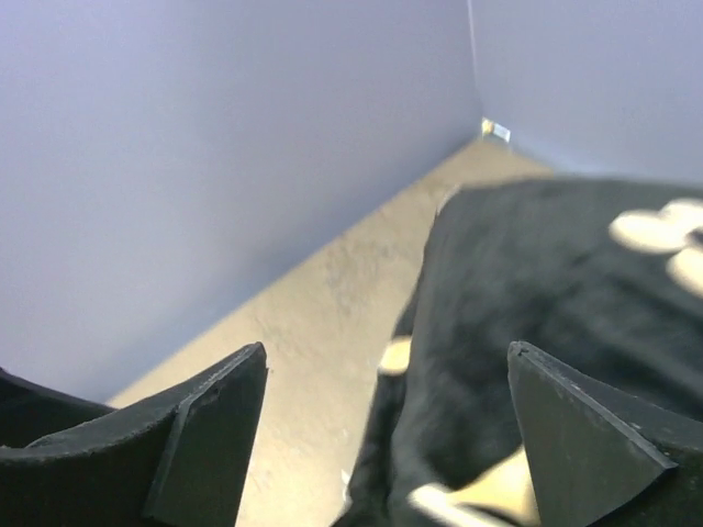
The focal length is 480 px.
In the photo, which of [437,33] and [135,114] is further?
[437,33]

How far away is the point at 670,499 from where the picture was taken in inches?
2.37

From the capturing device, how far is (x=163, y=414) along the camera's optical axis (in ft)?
0.293

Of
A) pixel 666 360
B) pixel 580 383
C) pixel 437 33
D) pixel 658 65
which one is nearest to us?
pixel 580 383

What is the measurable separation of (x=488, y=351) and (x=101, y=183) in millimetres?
414

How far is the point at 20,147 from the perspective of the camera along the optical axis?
0.452 meters

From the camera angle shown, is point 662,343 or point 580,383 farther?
point 662,343

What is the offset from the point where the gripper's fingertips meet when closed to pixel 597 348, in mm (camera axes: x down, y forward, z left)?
(30, 161, -155)

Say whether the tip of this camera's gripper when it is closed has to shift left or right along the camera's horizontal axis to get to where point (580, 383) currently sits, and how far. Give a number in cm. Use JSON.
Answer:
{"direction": "right", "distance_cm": 3.8}

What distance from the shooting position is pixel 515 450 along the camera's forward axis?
273 mm

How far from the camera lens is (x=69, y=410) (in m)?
0.278

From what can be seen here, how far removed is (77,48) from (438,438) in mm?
445

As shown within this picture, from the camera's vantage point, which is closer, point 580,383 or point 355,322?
point 580,383

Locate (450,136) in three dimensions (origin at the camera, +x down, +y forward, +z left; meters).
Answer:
(-0.198, 0.735, -0.156)

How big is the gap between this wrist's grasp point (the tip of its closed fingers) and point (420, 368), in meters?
0.212

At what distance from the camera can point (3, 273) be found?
0.495 metres

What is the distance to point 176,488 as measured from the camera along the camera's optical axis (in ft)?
0.293

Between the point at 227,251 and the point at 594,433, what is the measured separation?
1.873 feet

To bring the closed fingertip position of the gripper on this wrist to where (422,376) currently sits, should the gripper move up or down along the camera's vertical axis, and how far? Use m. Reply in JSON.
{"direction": "down", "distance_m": 0.054}

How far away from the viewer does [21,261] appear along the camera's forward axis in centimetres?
49.8

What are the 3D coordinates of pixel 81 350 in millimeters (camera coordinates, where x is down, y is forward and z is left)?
(102, 577, 311)

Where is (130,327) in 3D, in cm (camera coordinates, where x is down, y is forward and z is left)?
(7.7, 59.4, 26.4)

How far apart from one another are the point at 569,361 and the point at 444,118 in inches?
19.24

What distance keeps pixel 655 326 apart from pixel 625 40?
0.334 m

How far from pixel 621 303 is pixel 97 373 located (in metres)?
0.581

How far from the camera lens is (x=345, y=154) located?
644mm

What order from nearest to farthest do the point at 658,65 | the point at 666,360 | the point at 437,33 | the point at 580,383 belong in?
the point at 580,383
the point at 666,360
the point at 658,65
the point at 437,33
